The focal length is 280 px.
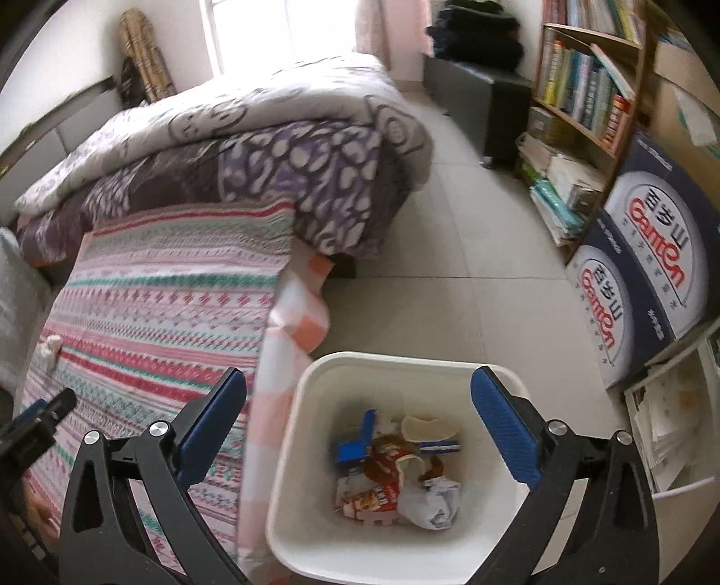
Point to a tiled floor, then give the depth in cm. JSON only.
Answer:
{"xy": [473, 251], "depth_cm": 69.8}

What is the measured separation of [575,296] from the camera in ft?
1.93

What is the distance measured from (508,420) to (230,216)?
470mm

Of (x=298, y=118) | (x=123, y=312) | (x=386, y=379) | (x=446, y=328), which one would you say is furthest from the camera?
(x=446, y=328)

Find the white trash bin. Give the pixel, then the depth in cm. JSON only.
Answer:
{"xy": [288, 495], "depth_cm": 19.5}

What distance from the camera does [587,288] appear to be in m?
0.53

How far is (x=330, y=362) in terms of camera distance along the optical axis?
0.26 m

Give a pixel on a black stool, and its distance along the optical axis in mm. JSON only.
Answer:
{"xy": [490, 104], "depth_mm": 728}

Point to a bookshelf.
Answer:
(585,90)

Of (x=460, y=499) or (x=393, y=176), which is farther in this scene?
(x=393, y=176)

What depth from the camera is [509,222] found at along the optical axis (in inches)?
30.23

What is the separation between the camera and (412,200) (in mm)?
843

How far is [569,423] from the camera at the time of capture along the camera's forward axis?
41.0 cm

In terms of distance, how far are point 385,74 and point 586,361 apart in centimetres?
103.0

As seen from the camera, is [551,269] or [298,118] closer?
[298,118]

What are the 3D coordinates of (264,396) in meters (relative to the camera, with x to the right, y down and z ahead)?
(-0.091, 0.098, 0.242)

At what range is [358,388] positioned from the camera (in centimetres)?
30.4

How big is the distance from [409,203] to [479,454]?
2.405 ft

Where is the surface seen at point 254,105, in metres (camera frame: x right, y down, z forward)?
(-0.199, -0.352, 0.404)

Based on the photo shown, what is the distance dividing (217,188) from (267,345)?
326 millimetres

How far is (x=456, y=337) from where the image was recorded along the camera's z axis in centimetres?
55.6
